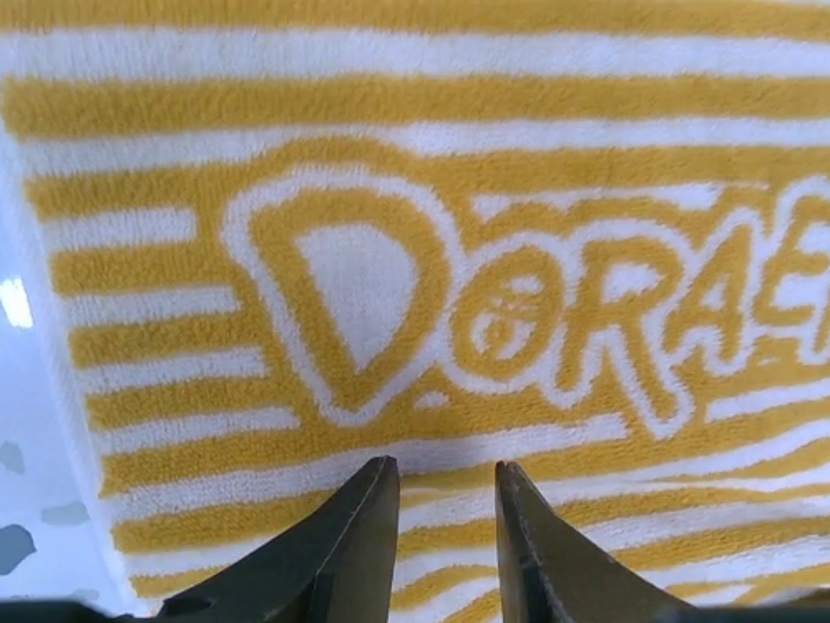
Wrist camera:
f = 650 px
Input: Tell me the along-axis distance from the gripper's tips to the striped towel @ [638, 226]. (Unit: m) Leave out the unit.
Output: 0.054
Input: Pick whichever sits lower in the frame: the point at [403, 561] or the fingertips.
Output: the point at [403, 561]
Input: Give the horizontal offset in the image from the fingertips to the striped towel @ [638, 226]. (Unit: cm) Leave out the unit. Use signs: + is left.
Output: -4.8
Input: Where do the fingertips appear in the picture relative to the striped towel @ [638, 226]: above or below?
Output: below
